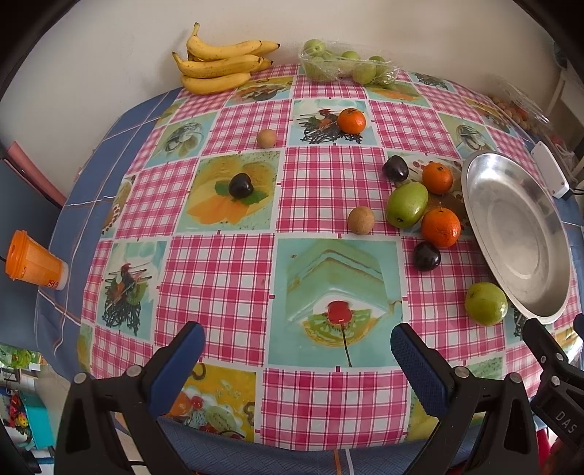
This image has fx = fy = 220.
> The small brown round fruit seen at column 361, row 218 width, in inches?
About 1.0 inches
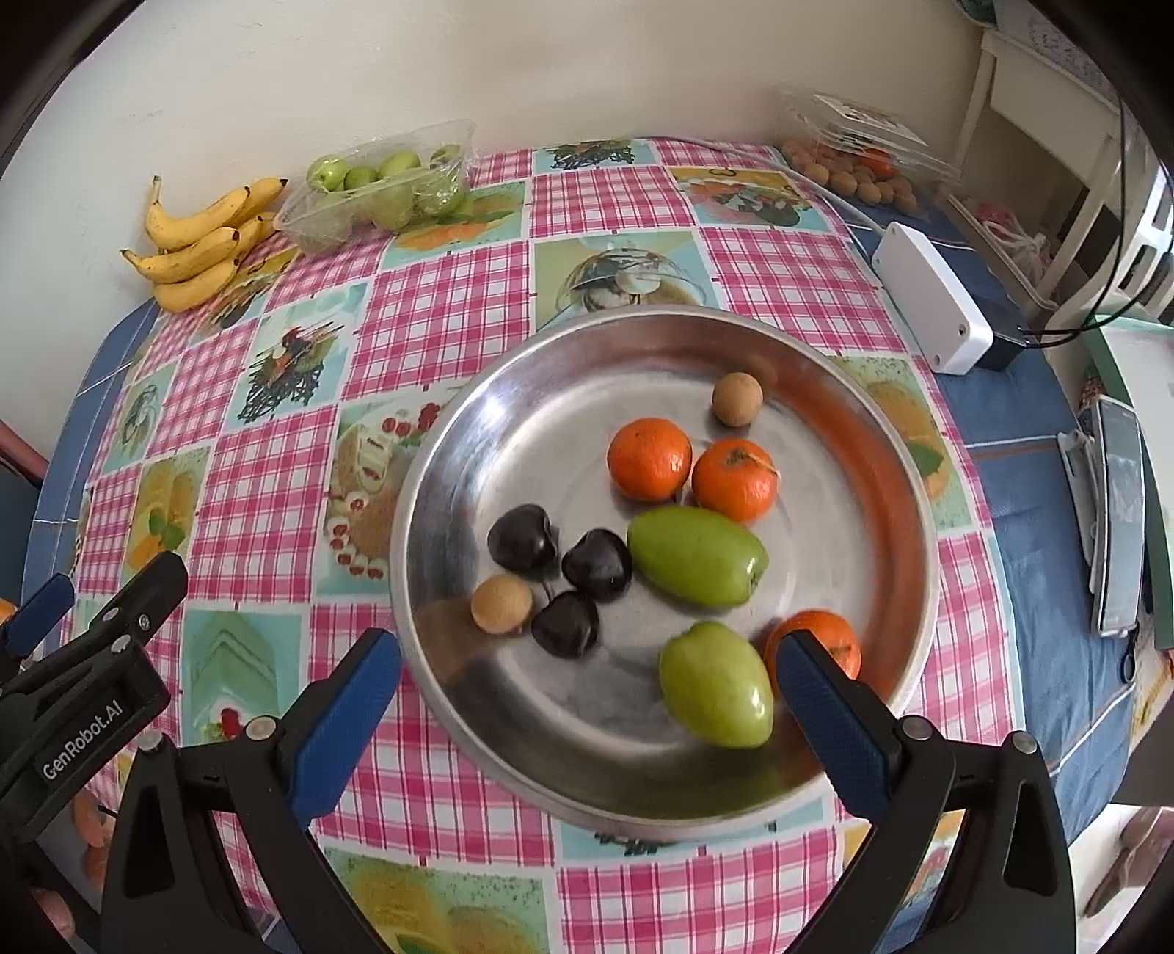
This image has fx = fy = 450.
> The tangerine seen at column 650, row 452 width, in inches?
About 1.4 inches
